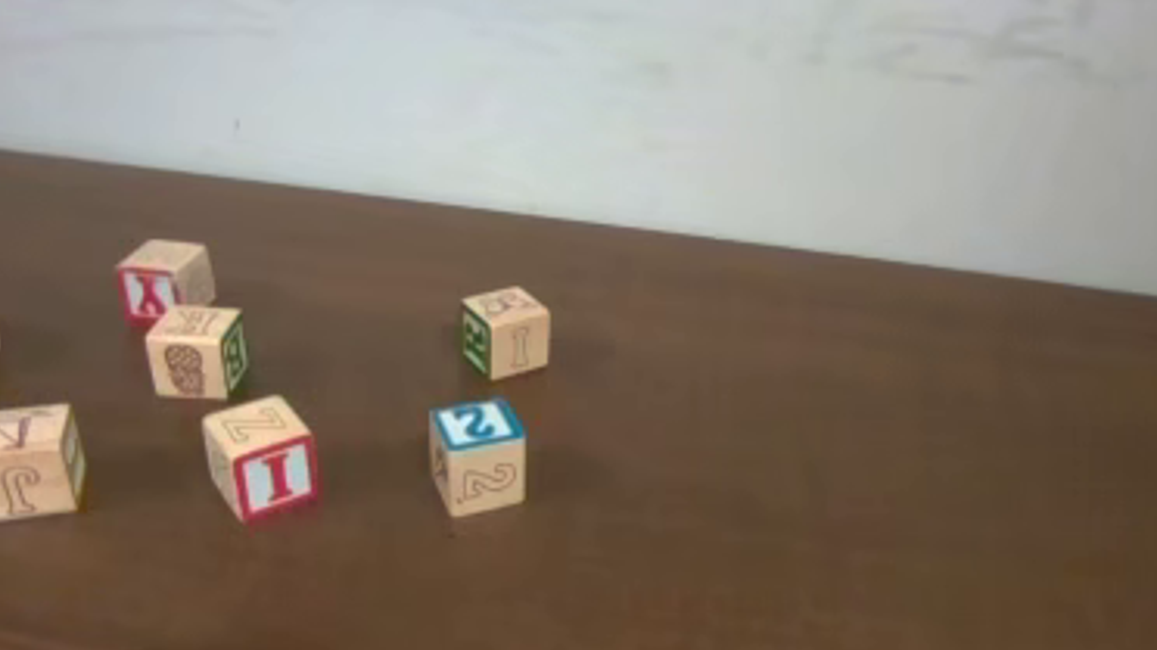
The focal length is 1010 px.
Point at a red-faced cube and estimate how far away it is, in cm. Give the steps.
Pixel: (262, 449)
Edges: (247, 407), (277, 511)
Size in pixels = sqrt((277 - 247)**2 + (511 - 407)**2) = 108 px
True size ~ 4.1 cm
Distance = focal length * true size / size in pixels = 1010 * 4.1 / 108 = 38.3 cm
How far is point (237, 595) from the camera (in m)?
0.340
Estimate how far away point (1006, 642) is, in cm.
35.1
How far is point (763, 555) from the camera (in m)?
0.380
